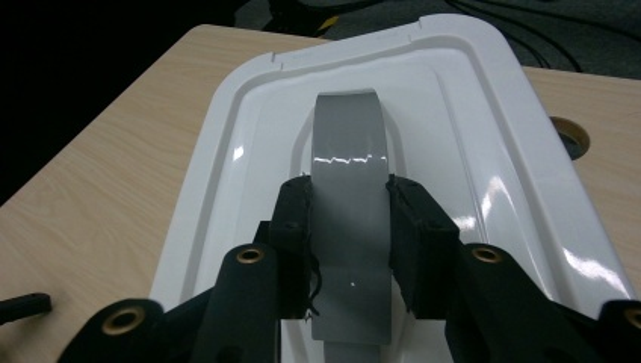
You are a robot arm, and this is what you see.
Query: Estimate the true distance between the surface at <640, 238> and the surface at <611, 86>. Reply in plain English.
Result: Straight-line distance, the surface at <640, 238> to the surface at <611, 86>: 0.147 meters.
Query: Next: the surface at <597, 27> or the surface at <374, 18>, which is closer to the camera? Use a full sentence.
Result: In this photo, of the surface at <597, 27> and the surface at <374, 18>, the one closer to the camera is the surface at <597, 27>.
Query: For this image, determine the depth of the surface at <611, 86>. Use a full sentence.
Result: The range from the camera to the surface at <611, 86> is 0.288 meters.
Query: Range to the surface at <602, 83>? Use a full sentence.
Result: The estimated depth of the surface at <602, 83> from the camera is 0.292 meters.
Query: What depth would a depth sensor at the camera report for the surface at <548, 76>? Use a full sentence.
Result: The surface at <548, 76> sits 0.311 meters from the camera.
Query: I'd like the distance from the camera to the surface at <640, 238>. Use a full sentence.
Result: The z-distance from the camera to the surface at <640, 238> is 0.218 meters.
